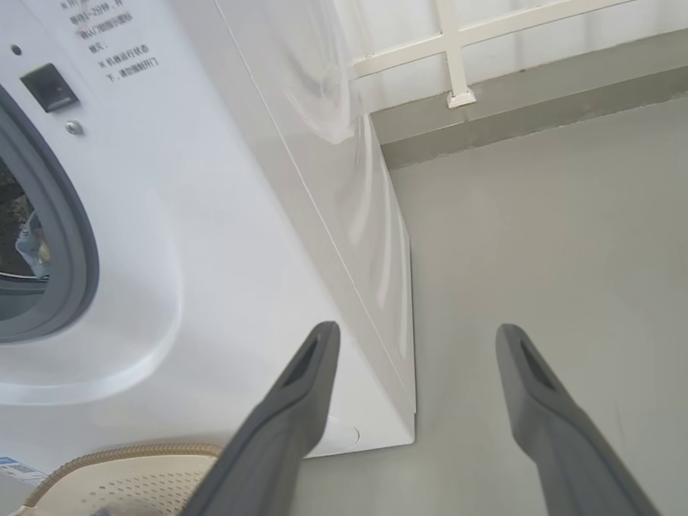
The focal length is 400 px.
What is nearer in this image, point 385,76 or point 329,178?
point 329,178

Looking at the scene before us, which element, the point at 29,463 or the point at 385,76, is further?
the point at 385,76

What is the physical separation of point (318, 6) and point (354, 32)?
0.463 meters

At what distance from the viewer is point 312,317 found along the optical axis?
0.305m

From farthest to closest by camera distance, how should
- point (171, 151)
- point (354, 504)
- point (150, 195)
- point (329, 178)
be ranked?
point (354, 504) → point (329, 178) → point (150, 195) → point (171, 151)

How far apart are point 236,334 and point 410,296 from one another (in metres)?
0.329

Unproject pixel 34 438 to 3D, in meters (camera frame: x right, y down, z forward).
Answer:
(-0.353, 0.207, 0.486)

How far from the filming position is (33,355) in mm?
413

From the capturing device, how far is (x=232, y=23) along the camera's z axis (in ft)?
0.746

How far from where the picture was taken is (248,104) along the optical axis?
0.232 m

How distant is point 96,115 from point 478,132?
2.498ft

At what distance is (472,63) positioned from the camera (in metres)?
0.890

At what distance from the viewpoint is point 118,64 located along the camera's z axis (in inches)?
7.89

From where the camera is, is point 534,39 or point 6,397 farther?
point 534,39

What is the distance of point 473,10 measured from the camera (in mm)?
785

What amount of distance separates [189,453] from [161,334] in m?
0.167

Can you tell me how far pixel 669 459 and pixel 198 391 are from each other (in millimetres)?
452

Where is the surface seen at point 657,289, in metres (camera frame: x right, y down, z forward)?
(0.401, 0.040, 0.449)

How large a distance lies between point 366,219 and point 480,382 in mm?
245

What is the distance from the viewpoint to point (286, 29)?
0.312m

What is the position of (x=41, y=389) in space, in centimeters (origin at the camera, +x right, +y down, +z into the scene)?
(-30.8, 13.4, 43.8)

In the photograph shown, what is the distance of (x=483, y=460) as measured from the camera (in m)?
0.400

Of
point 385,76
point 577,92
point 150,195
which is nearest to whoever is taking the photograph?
point 150,195
